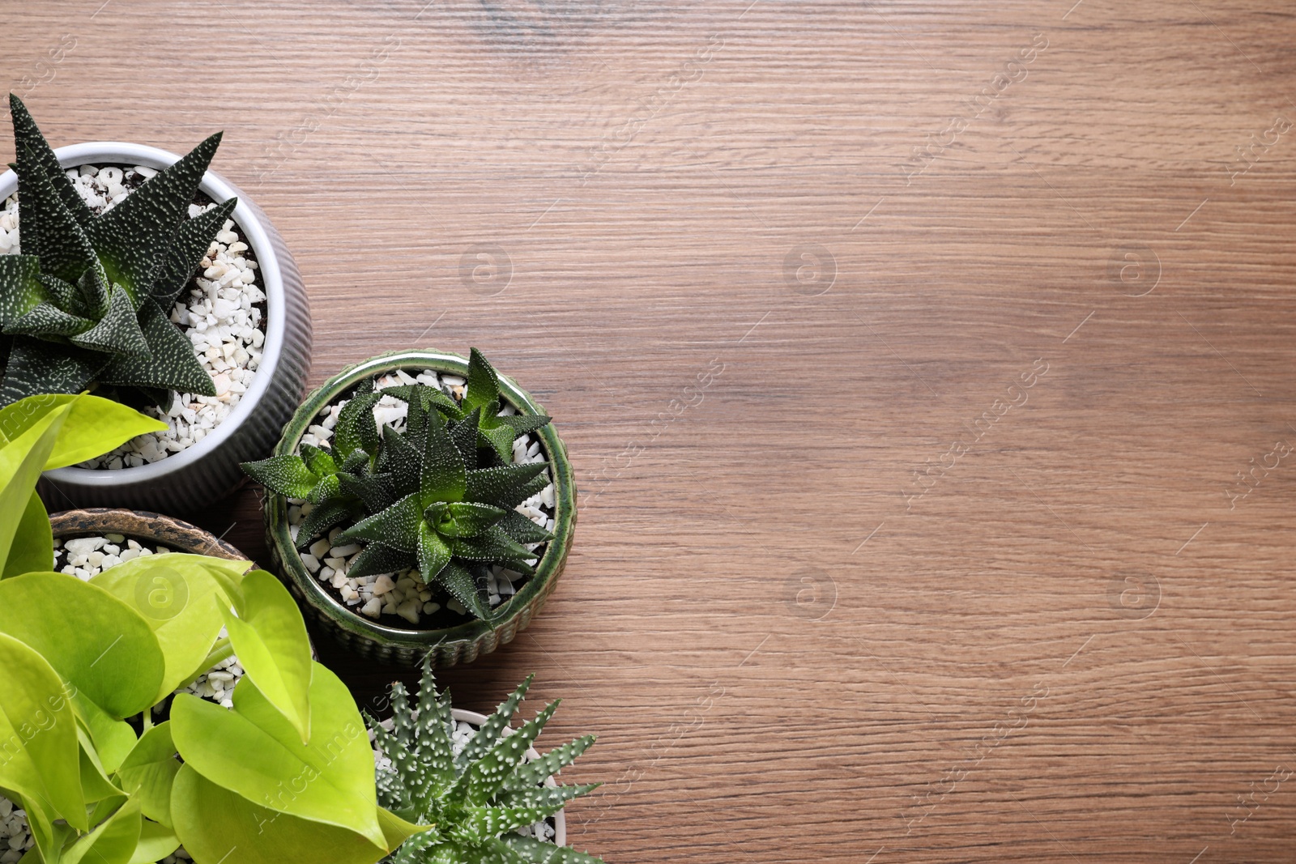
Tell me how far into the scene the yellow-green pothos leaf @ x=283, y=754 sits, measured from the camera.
It's about 360 mm away.
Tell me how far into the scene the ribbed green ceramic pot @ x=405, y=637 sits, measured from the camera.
It's about 476 mm away.
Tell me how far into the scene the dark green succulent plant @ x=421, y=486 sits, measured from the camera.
It's about 450 mm away.
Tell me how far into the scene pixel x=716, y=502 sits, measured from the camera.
It's about 575 mm away.
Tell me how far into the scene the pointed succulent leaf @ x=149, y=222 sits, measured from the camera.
It's about 443 mm away.
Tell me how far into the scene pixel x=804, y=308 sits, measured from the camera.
It's about 590 mm away.
